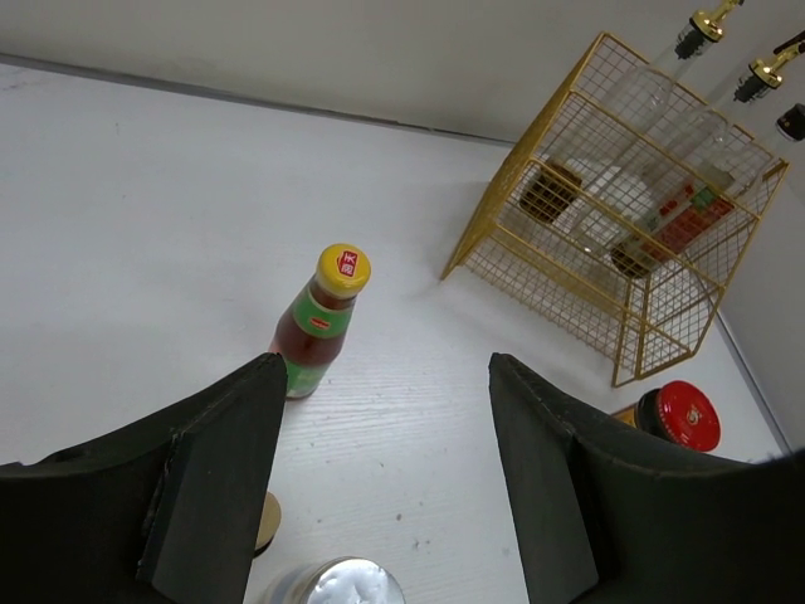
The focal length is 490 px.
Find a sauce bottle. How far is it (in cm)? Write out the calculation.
Location: (311, 330)
Endpoints: (292, 304), (343, 336)
Size in pixels = sqrt((343 - 292)^2 + (336 - 304)^2) = 60 px
True size ≈ 4.2 cm
Depth = focal length * true size / size in pixels = 490 * 4.2 / 60 = 34.3 cm
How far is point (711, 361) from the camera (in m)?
0.697
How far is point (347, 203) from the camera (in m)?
0.578
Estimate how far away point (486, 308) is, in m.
0.581
